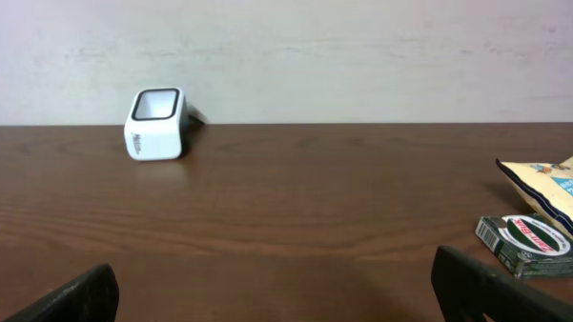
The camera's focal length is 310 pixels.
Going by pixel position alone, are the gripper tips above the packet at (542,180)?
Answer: no
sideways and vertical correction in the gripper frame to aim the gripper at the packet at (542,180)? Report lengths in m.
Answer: right: 0.300 meters / down: 0.078 meters
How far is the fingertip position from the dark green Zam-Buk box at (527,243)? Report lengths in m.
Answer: about 0.315 meters
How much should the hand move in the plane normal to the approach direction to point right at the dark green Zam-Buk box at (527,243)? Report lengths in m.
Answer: right: 0.246 meters / down: 0.111 meters
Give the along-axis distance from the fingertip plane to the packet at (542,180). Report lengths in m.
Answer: about 0.230 meters
